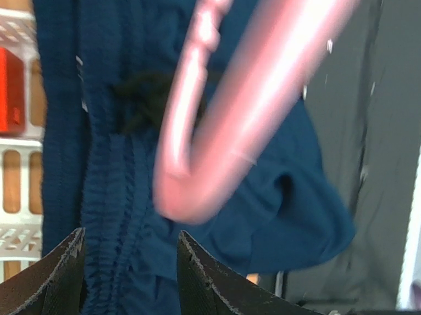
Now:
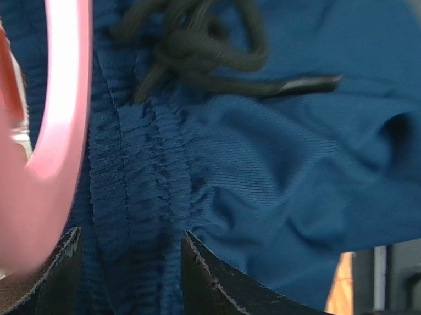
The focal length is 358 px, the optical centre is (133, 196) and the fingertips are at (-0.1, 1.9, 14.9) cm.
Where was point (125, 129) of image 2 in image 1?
[113, 148]
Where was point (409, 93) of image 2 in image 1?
[295, 162]
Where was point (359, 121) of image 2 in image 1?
[261, 173]
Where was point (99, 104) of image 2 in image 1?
[99, 129]
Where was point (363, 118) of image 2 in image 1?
[264, 171]
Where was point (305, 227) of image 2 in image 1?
[223, 245]
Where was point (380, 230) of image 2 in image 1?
[274, 257]
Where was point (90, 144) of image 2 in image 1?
[90, 153]
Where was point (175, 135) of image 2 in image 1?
[143, 159]
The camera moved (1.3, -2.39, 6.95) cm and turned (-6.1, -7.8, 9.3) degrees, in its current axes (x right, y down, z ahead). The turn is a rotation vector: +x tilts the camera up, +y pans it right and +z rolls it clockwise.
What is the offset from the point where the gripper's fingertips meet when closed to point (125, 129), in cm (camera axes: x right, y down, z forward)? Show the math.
Same point in image 1: (113, 148)
Lens distortion: small
With the camera's turn undone = (113, 148) rotated by (6.1, 7.8, -9.3) degrees = (151, 109)
Parallax in x = 151 - 125 = 26 px
Pixels from centre = 151 - 133 = 18 px
Depth = (focal length · move right - pixels from centre · move ahead) / parallax = (358 · 1.3 - 18 · 6.95) / 26 = (465.4 - 125.1) / 26 = 340.3 / 26 = 13.1 cm
Right of the camera = (x - centre x) · depth / focal length = (125 - 133) · 13.1 / 358 = -0.3 cm
Down from the camera = (y - centre y) · depth / focal length = (129 - 196) · 13.1 / 358 = -2.5 cm
From the fingertips = (right, down, depth) - fingertips = (-0.3, -2.5, 13.1) - (-0.1, 1.9, 14.9) = (-0.2, -4.4, -1.8) cm
Between the fingers? no
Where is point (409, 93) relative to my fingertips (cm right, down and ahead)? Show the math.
Same point in image 1: (295, 162)
Lens distortion: small
With the camera's turn undone = (295, 162) rotated by (6.1, 7.8, -9.3) degrees = (350, 86)
Parallax in x = 350 - 409 = -59 px
Pixels from centre = 350 - 133 = 217 px
Depth = (focal length · move right - pixels from centre · move ahead) / parallax = (358 · 1.3 - 217 · 6.95) / (-59) = (465.4 - 1508.15) / (-59) = -1042.75 / (-59) = 17.7 cm
Right of the camera ≈ 13.9 cm
Down from the camera ≈ -5.1 cm
From the fingertips = (right, down, depth) - fingertips = (13.9, -5.1, 17.7) - (-0.1, 1.9, 14.9) = (14.0, -7.0, 2.8) cm
Between the fingers? no
